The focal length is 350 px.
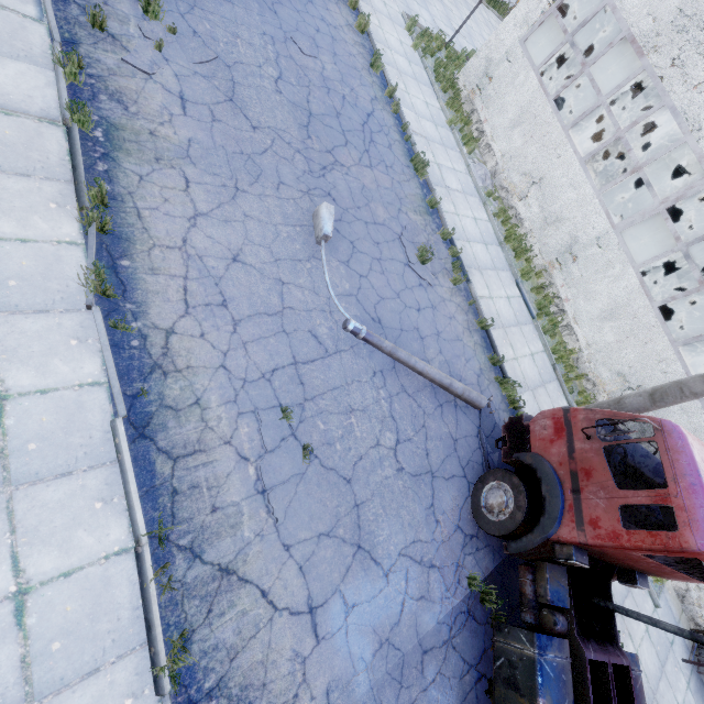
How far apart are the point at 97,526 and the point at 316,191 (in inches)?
282

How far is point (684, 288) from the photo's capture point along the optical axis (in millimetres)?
23547

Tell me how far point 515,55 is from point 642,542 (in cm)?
1614

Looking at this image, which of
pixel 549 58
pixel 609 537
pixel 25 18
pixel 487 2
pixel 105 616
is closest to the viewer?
pixel 105 616

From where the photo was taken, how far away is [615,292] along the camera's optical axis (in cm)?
1159

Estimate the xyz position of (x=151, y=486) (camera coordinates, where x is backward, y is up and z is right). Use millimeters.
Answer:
(-4367, -1672, -2491)

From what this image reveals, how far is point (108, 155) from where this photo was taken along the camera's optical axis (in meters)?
5.48

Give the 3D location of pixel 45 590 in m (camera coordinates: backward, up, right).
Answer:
(-3.58, -2.42, -3.11)

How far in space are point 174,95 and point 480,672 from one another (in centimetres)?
1183

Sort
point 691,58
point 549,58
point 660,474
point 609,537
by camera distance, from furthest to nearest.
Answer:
1. point 549,58
2. point 691,58
3. point 660,474
4. point 609,537

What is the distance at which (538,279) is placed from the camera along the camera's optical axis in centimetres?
1335

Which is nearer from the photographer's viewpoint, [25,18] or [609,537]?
[609,537]

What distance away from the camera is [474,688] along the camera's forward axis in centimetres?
599

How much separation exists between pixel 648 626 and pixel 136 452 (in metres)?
13.7

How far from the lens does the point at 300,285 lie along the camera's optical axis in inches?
267

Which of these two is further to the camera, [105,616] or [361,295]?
[361,295]

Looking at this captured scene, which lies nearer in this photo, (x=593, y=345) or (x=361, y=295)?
(x=361, y=295)

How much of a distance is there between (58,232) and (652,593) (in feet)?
53.6

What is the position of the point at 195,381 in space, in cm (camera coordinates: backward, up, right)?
(-509, -42, -226)

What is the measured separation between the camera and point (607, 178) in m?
16.3

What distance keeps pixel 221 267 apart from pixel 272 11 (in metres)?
8.36

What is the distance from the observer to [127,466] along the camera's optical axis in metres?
4.17

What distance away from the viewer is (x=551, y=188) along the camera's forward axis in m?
12.7
